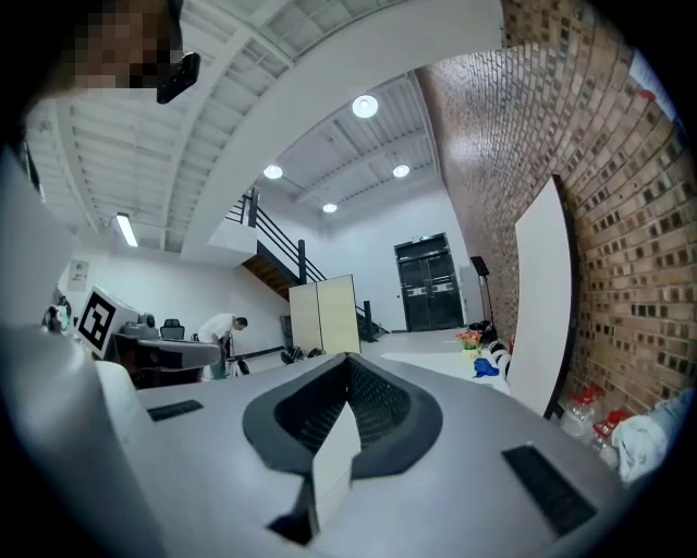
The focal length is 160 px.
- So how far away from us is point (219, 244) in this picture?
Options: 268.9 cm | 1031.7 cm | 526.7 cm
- 268.9 cm
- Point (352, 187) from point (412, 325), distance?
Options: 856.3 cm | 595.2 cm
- 595.2 cm
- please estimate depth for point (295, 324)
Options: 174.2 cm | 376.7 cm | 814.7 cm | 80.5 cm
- 376.7 cm
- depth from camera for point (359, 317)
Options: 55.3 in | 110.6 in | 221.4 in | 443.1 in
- 221.4 in
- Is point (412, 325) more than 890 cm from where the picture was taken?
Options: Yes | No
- No
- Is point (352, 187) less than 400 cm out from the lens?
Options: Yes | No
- No
